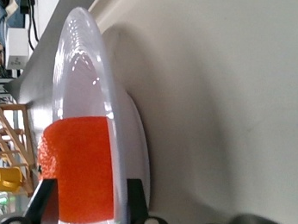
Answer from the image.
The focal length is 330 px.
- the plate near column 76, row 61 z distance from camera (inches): 10.2
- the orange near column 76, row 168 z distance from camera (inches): 7.5
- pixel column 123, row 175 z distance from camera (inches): 5.7
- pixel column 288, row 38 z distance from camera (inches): 4.3
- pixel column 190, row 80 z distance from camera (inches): 6.3
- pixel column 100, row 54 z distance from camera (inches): 6.5
